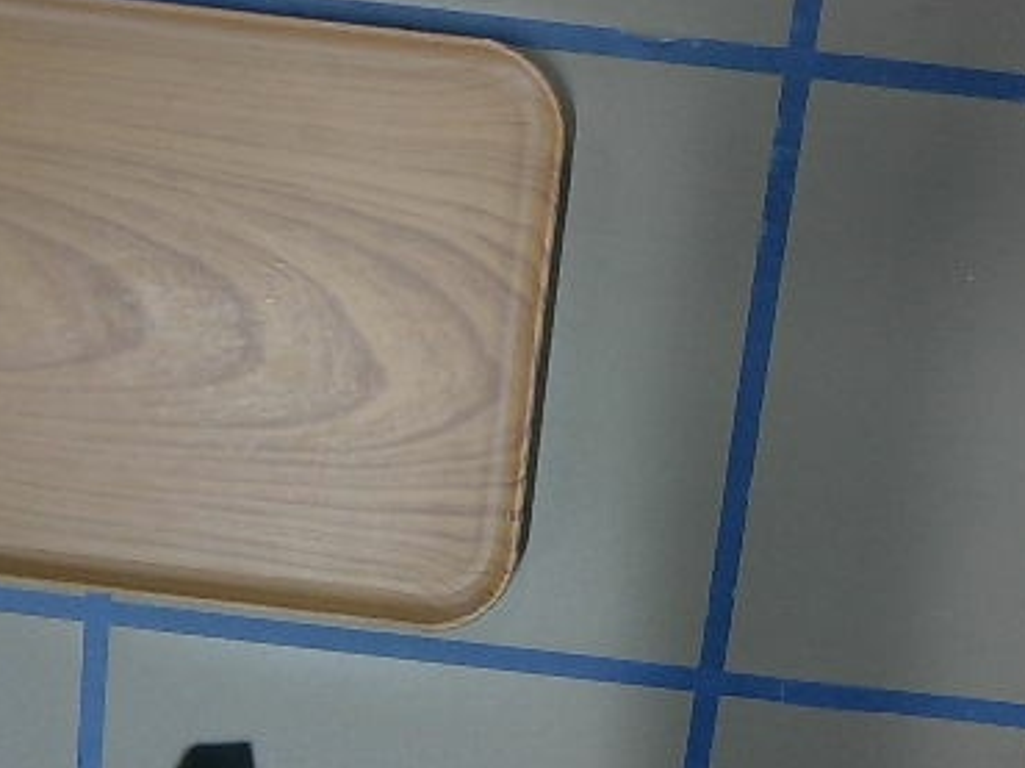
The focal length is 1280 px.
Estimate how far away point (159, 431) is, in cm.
49.2
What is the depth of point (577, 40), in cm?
46.4
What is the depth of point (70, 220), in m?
0.479
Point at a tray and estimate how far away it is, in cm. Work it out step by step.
Position in the image: (109, 292)
Edges: (85, 583), (152, 4)
Apparent span = √((152 - 85)² + (583 - 4)²) = 583 px
Real span ≈ 22.5 cm
Distance = focal length × real span / apparent span = 1280 × 22.5 / 583 = 49.4 cm
